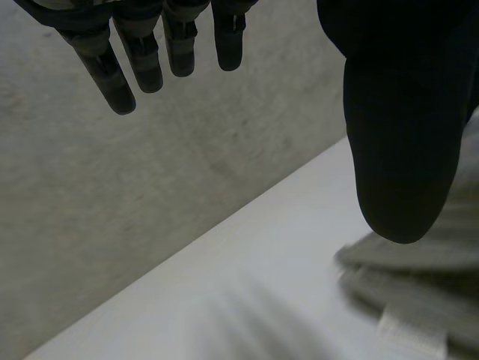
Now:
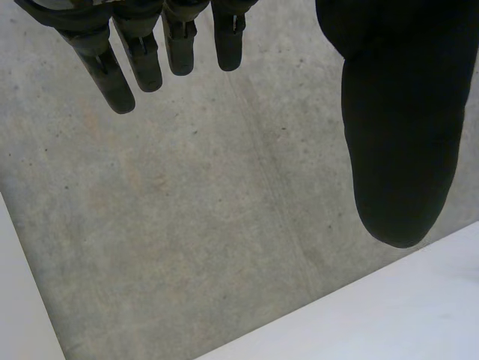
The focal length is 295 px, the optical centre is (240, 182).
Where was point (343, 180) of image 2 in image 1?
[242, 83]
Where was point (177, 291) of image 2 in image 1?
[66, 232]
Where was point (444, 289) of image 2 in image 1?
[348, 168]
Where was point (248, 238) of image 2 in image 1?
[144, 159]
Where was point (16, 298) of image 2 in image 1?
out of view
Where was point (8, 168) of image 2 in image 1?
out of view
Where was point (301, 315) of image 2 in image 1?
[216, 230]
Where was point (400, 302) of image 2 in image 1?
[308, 190]
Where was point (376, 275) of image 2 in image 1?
[289, 178]
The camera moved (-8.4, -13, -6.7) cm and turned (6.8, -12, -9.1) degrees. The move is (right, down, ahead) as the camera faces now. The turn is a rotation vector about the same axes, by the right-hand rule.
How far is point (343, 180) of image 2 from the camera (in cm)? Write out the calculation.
In image 1: (242, 83)
Lens distortion: small
Without the rotation = (242, 83) rotated by (-6.8, 12, 9.1) degrees = (317, 125)
Parallax in y = 125 - 180 = -55 px
Pixels from centre = 125 - 182 = -57 px
Depth = (focal length * move down - pixels from centre * move ahead) / parallax = (295 * (-13) - (-57) * (-6.7)) / (-55) = (-3835 - 381.9) / (-55) = -4216.9 / (-55) = 76.7 cm
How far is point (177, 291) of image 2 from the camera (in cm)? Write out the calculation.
In image 1: (66, 232)
Lens distortion: small
Without the rotation = (66, 232) rotated by (-6.8, 12, 9.1) degrees = (131, 241)
Parallax in y = 241 - 291 = -50 px
Pixels from centre = 241 - 182 = 59 px
Depth = (focal length * move down - pixels from centre * move ahead) / parallax = (295 * (-13) - 59 * (-6.7)) / (-50) = (-3835 - (-395.3)) / (-50) = -3439.7 / (-50) = 68.8 cm
